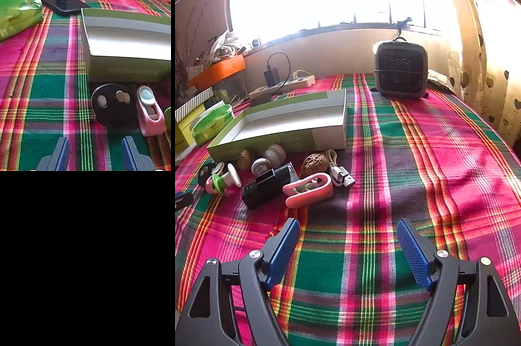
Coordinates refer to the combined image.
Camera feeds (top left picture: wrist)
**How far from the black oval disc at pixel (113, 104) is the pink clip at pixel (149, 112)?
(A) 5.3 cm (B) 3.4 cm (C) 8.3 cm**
B

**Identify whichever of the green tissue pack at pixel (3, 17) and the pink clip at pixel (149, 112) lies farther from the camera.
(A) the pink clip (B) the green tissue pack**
B

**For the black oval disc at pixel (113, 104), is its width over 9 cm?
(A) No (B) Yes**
A

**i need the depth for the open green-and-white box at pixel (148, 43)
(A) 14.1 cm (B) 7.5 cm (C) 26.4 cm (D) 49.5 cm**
C

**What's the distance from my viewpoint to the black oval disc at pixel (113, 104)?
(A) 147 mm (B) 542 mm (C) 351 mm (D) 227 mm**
A

